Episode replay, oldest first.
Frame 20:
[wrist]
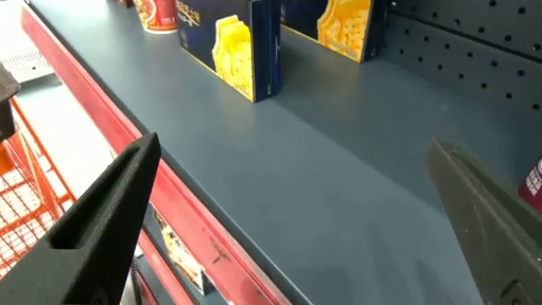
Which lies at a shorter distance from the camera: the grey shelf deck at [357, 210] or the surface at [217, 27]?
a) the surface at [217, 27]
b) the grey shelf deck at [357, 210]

b

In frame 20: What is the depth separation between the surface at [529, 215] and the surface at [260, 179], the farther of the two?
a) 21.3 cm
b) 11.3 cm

a

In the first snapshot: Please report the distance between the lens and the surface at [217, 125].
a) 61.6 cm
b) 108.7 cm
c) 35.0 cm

c

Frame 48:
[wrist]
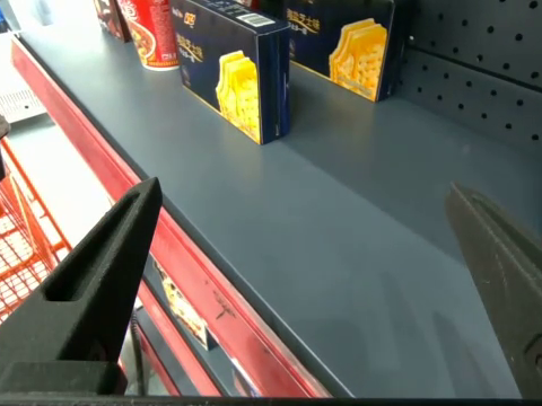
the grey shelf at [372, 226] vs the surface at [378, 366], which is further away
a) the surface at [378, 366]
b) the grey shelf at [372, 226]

b

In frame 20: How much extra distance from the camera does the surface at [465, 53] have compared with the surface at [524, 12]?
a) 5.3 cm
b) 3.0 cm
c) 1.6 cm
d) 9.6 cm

a

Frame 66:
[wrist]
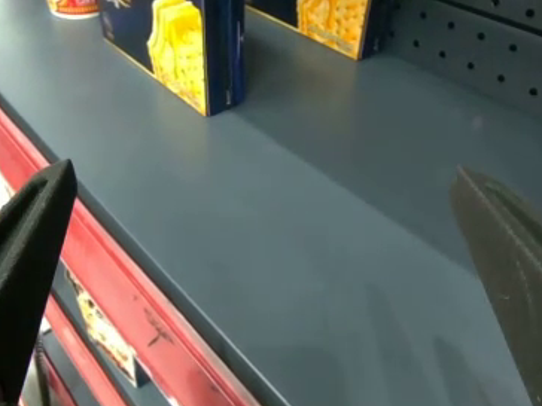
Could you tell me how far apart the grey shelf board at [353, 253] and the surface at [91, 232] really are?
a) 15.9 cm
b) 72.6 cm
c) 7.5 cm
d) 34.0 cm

a

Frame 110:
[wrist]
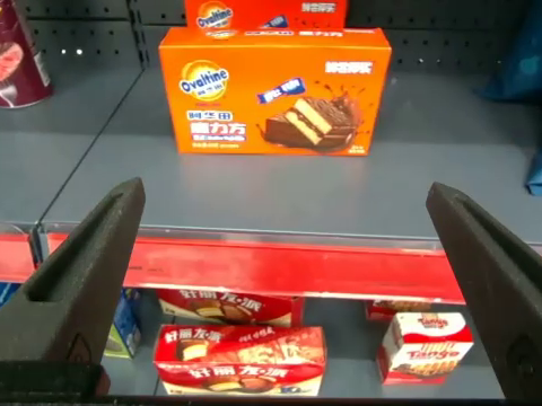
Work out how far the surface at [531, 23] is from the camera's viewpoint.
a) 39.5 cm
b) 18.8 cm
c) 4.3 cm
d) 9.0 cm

a

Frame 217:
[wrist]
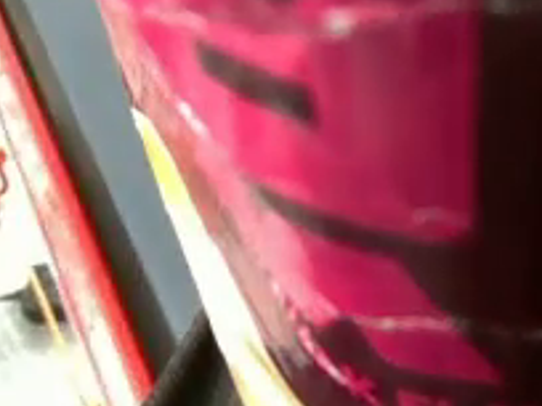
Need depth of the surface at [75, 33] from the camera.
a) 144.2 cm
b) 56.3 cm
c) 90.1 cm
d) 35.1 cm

d

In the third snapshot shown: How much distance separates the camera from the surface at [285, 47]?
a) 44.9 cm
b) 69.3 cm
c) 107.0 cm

a

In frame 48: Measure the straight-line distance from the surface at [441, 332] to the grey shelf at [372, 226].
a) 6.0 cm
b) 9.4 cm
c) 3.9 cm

b

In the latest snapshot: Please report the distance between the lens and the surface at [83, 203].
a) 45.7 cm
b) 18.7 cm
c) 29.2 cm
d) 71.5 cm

c

